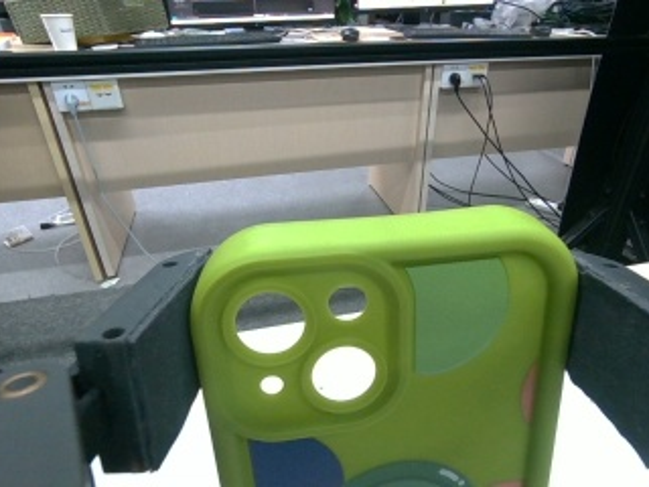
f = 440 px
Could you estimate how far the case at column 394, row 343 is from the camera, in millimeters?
88 mm
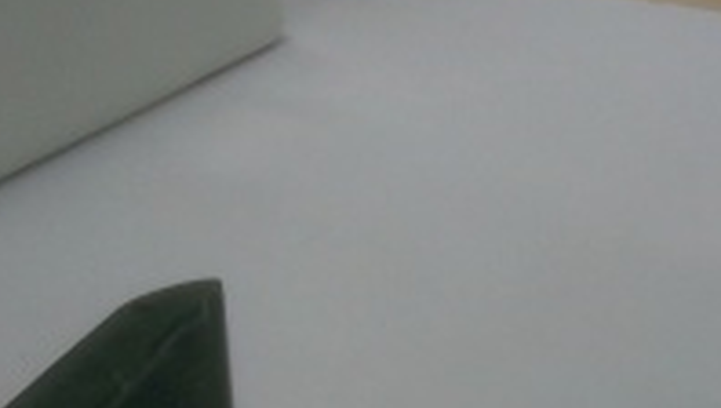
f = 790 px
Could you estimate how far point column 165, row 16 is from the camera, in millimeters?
413 mm
